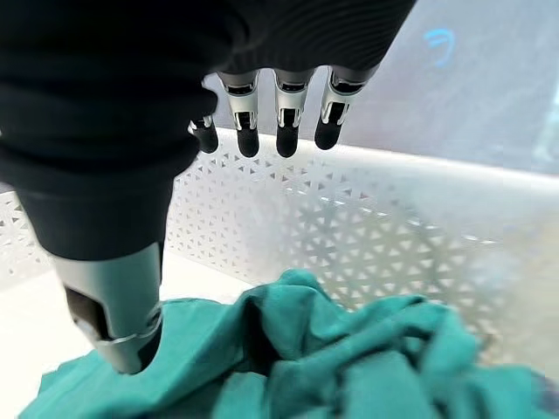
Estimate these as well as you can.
In the depth comparison of the spot at column 107, row 330 and the spot at column 445, row 311, the closer one is the spot at column 107, row 330.
In the depth comparison of the spot at column 154, row 338 and the spot at column 203, row 391, the closer one is the spot at column 154, row 338.
In the depth comparison of the spot at column 434, row 307 and the spot at column 144, row 279, the closer one is the spot at column 144, row 279.
As far as I can tell, the spot at column 133, row 266 is 56 mm from the camera.
The segment joining the spot at column 107, row 330 and the spot at column 203, row 391 has a length of 68 mm.
